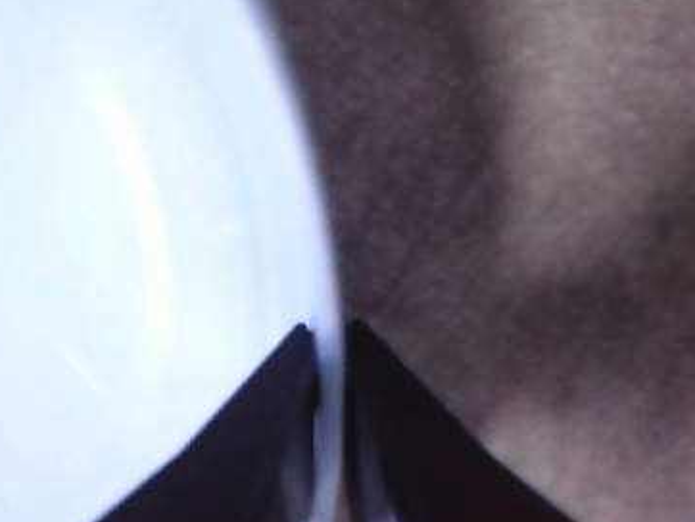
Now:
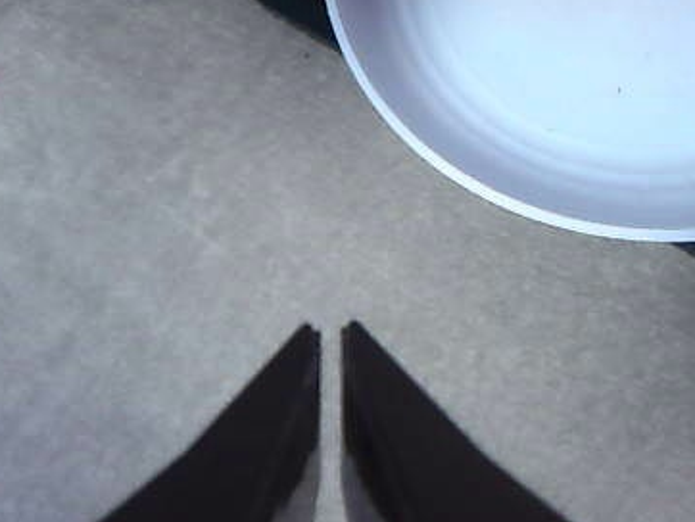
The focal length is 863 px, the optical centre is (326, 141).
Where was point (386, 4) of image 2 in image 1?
out of view
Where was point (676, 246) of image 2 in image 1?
out of view
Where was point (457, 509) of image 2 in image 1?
on the gripper
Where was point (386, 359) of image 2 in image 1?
on the gripper
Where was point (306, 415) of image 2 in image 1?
on the gripper
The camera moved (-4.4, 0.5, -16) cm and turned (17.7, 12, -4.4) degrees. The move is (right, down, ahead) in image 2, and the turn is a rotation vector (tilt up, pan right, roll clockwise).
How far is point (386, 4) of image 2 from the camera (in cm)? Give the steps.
In image 1: out of view, so can't triangulate
Depth ≈ 29.0 cm
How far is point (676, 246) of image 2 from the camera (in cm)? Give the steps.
In image 1: out of view, so can't triangulate
Depth ≈ 25.9 cm
